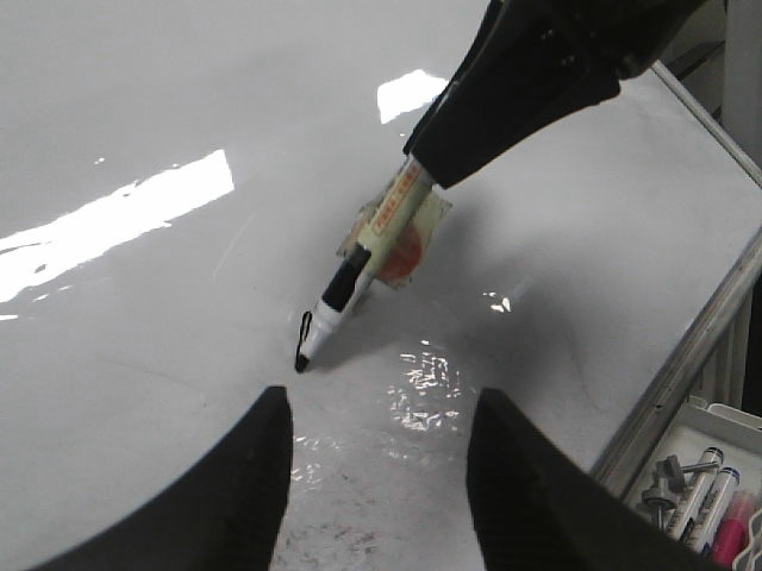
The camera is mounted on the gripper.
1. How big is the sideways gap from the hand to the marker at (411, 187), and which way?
1.4 centimetres to the right
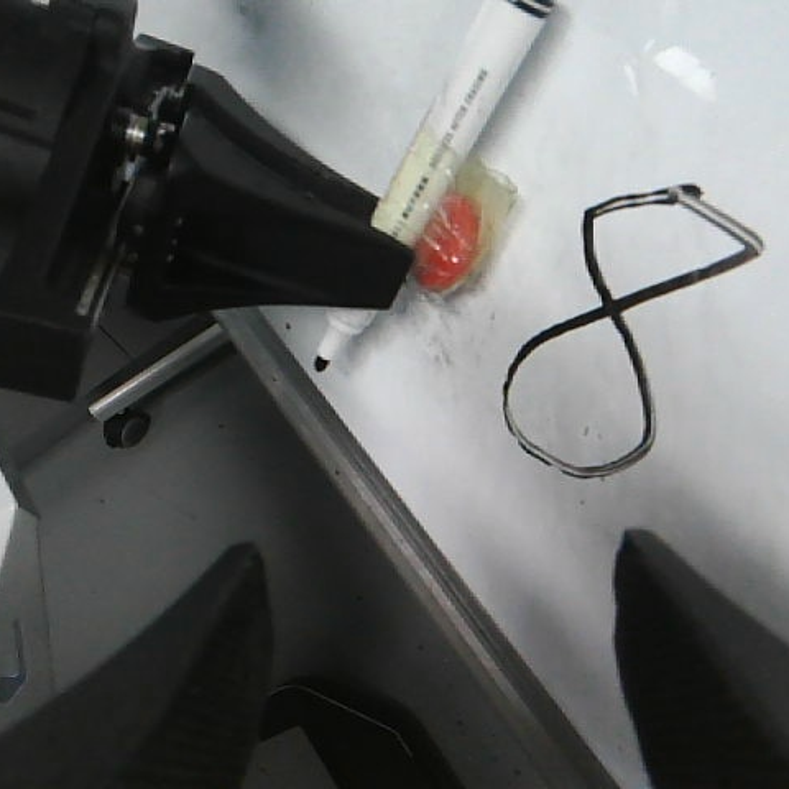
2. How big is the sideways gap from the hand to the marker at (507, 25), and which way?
2.0 centimetres to the right
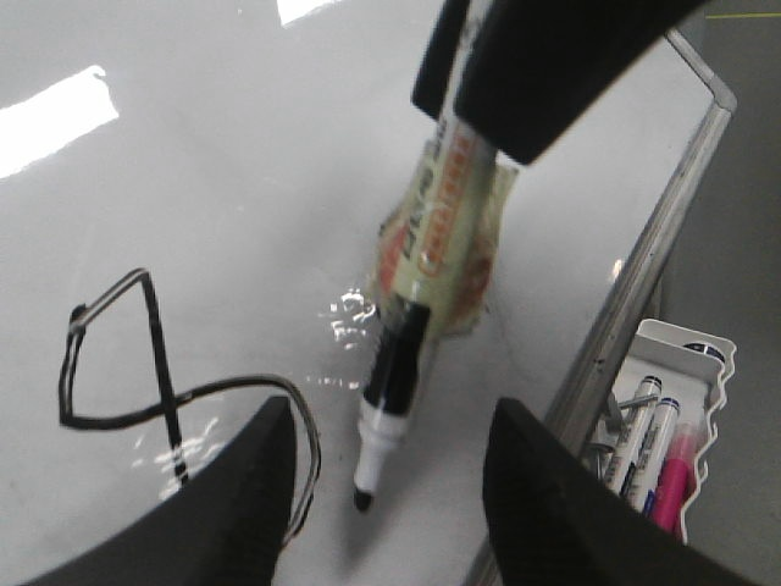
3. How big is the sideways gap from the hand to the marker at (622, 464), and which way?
15.9 centimetres to the right
